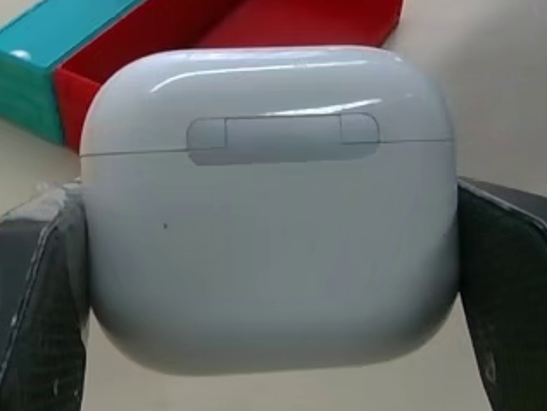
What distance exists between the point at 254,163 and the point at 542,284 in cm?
3.7

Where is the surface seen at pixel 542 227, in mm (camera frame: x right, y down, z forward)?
(30, 2, 81)

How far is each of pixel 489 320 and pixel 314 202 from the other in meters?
0.03

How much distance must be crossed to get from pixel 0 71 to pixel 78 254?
0.19m

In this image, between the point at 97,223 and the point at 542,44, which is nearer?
the point at 97,223

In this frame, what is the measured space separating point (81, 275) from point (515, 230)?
0.06 metres

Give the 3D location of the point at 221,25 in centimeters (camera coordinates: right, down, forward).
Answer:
(-2.7, -9.0, 33.5)

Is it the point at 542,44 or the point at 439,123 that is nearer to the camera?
the point at 439,123

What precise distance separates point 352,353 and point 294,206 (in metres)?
0.02

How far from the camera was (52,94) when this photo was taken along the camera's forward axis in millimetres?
243

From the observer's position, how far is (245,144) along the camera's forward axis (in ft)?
0.29

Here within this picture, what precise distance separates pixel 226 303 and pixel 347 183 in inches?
0.88

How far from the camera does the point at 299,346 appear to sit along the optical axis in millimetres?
92

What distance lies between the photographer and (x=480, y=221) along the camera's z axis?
94mm

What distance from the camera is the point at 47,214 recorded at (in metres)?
0.09

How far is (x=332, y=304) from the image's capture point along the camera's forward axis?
0.09m

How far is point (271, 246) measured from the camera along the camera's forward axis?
9.1 cm

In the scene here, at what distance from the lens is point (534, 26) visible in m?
0.35

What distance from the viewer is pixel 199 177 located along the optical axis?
0.09 meters

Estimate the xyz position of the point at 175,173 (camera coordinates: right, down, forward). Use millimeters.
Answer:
(-13, -4, 89)
